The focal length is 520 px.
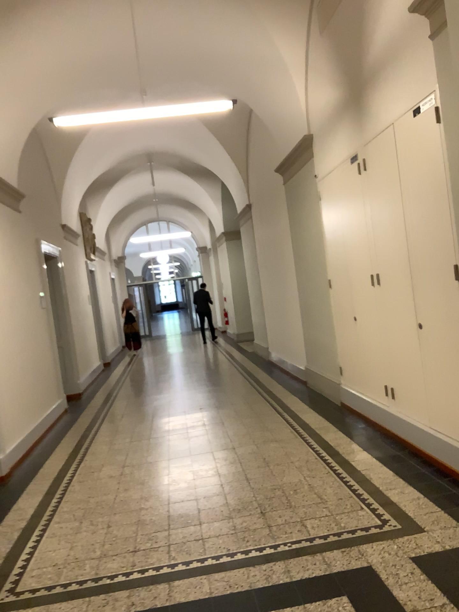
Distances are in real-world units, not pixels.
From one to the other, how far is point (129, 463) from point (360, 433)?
2.08m

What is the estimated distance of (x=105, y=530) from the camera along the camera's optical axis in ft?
10.9

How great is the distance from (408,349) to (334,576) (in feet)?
6.34

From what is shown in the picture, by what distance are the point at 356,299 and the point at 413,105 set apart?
2009mm

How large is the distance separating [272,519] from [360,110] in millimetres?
3230

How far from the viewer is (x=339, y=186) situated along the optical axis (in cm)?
500

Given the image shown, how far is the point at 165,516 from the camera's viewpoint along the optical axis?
3.42 meters

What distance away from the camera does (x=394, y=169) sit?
3795 millimetres

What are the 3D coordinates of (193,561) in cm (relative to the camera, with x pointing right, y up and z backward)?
(-20, -140, -281)

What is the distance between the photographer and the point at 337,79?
15.1 feet

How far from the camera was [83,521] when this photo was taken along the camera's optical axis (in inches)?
138

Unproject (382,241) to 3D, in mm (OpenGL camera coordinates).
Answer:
(1237, 510, -4199)

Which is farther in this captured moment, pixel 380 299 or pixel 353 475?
pixel 380 299

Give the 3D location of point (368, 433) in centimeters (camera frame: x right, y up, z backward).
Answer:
(123, -115, -460)

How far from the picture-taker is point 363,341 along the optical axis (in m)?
4.90

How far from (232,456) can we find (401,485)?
1515 millimetres

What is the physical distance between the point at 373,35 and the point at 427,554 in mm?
3508

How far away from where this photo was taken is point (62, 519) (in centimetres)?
358

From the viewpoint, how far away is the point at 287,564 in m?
2.66
